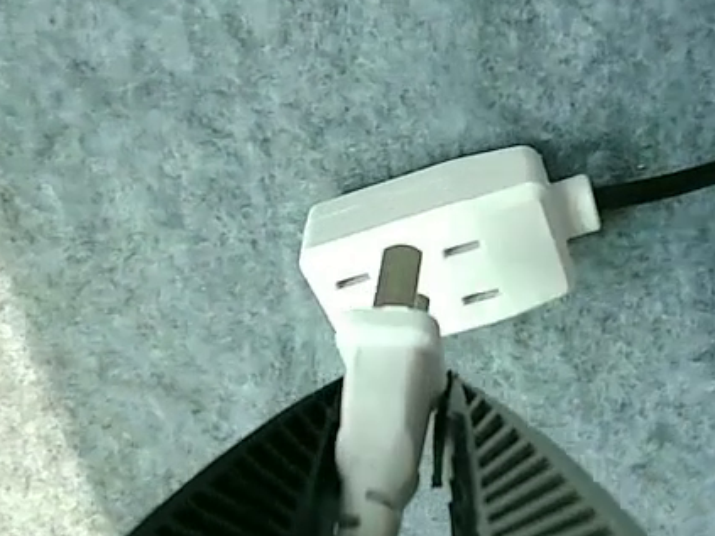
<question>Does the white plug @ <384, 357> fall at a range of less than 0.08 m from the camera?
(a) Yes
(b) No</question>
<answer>b</answer>
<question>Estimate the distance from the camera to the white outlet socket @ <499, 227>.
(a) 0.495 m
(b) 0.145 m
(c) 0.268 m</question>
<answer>b</answer>
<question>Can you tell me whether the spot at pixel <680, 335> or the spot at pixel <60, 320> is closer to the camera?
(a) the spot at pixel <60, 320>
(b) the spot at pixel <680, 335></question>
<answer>b</answer>
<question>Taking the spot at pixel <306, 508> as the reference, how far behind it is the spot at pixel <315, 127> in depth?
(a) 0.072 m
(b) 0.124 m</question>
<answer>a</answer>
